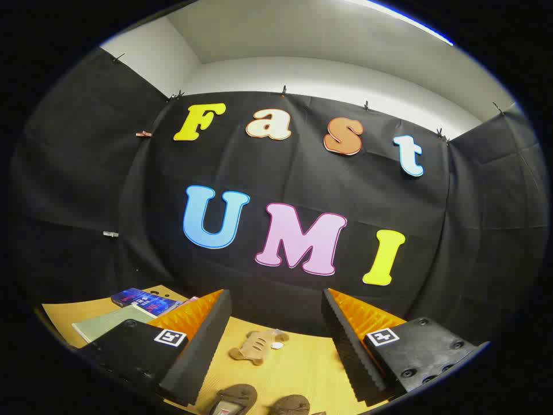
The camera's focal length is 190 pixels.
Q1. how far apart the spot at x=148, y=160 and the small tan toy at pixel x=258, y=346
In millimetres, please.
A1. About 1338 millimetres, straight-line.

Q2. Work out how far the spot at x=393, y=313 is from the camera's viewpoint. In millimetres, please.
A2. 654 millimetres.

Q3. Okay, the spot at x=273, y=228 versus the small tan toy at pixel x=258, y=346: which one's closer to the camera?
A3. The small tan toy at pixel x=258, y=346, I think.

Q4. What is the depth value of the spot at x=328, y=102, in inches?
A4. It's 35.6 inches away.

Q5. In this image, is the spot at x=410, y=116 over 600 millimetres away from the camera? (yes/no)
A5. yes

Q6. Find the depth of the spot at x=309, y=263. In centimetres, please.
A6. Roughly 76.7 centimetres.

